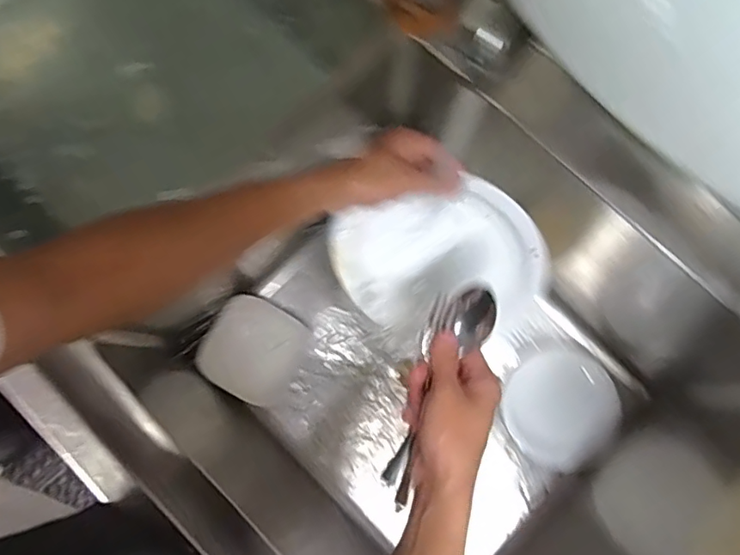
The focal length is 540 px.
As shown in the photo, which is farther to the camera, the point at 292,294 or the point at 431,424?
the point at 292,294

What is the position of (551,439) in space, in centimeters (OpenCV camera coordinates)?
(29.9, 26.7, 89.4)

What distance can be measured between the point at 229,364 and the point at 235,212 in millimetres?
452

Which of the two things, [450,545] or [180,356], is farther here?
[180,356]

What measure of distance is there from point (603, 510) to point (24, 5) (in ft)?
3.792

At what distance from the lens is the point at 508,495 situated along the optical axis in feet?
2.891

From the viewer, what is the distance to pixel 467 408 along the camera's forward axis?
428 millimetres

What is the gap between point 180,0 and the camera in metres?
0.765

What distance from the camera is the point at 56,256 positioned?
36.3 centimetres

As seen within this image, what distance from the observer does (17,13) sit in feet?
2.643

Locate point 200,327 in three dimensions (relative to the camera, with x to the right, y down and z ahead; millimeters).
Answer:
(-262, 78, 839)

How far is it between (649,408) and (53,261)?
0.860m

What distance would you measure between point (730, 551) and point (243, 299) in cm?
68.4

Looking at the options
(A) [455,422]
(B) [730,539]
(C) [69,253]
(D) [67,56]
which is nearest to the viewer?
(C) [69,253]

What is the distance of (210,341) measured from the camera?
84.2 centimetres

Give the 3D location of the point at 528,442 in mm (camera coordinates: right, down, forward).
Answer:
(264, 275, 906)

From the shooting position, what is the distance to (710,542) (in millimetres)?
519

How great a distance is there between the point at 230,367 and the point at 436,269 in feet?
1.319

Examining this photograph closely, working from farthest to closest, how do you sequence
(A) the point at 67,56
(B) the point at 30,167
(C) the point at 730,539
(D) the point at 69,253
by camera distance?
(A) the point at 67,56, (B) the point at 30,167, (C) the point at 730,539, (D) the point at 69,253

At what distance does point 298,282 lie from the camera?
926 millimetres

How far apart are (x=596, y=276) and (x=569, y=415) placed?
235mm

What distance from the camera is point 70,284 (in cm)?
37.1

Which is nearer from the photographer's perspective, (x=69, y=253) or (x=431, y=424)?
(x=69, y=253)
